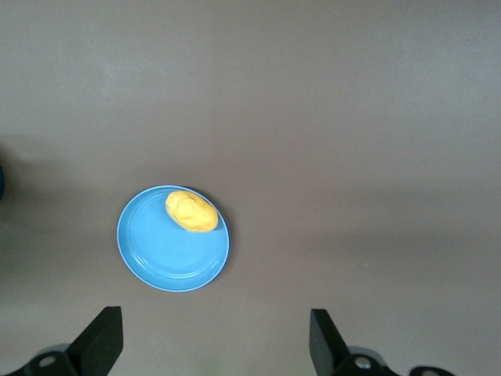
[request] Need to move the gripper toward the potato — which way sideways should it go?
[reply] Left
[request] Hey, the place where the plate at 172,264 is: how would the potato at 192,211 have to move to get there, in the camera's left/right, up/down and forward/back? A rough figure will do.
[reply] 2 inches to the left / 4 inches down / 3 inches forward
